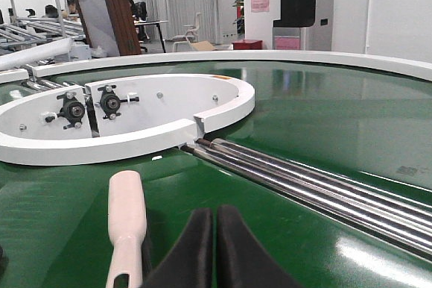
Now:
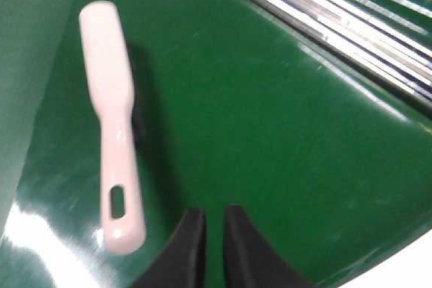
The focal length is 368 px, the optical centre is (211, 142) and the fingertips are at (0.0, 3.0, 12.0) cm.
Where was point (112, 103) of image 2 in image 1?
[127, 228]
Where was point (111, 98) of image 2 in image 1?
[126, 226]
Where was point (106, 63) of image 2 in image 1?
[126, 206]
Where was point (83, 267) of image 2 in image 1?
out of view
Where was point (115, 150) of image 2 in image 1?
[124, 254]
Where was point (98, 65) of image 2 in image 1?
[119, 207]
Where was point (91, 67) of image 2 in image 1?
[113, 209]
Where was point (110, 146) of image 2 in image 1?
[120, 253]
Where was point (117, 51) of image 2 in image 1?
[137, 198]
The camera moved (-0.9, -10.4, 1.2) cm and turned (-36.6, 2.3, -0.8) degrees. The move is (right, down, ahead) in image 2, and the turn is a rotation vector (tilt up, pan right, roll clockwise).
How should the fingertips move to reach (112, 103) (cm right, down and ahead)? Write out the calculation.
Match in image 1: (127, 228)
Lens distortion: small
Without the rotation = (127, 228) rotated by (36.6, -2.3, 0.8) degrees = (105, -19)
Shift in y = -19 - 103 = -122 px
Pixels from centre = -19 - 142 = -161 px
Depth = (focal length · move down - pixels from centre · move ahead) / shift = (368 · (-10.4) - (-161) · 1.2) / (-122) = (-3827.2 - (-193.2)) / (-122) = -3634 / (-122) = 29.8 cm
Right of the camera = (x - centre x) · depth / focal length = (112 - 211) · 29.8 / 368 = -8.0 cm
Down from the camera = (y - centre y) · depth / focal length = (103 - 142) · 29.8 / 368 = -3.2 cm
Offset = (right, down, depth) - fingertips = (-8.0, -3.2, 29.8) - (0.0, 3.0, 12.0) = (-8.0, -6.2, 17.8) cm
Between the fingers? no
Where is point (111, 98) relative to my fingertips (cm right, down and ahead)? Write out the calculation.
Match in image 1: (126, 226)
Lens distortion: small
Without the rotation = (126, 226) rotated by (36.6, -2.3, 0.8) degrees = (104, -22)
Shift in y = -22 - 98 = -120 px
Pixels from centre = -22 - 142 = -164 px
Depth = (focal length · move down - pixels from centre · move ahead) / shift = (368 · (-10.4) - (-164) · 1.2) / (-120) = (-3827.2 - (-196.8)) / (-120) = -3630.4 / (-120) = 30.3 cm
Right of the camera = (x - centre x) · depth / focal length = (111 - 211) · 30.3 / 368 = -8.2 cm
Down from the camera = (y - centre y) · depth / focal length = (98 - 142) · 30.3 / 368 = -3.6 cm
Offset = (right, down, depth) - fingertips = (-8.2, -3.6, 30.3) - (0.0, 3.0, 12.0) = (-8.2, -6.6, 18.3) cm
Between the fingers? no
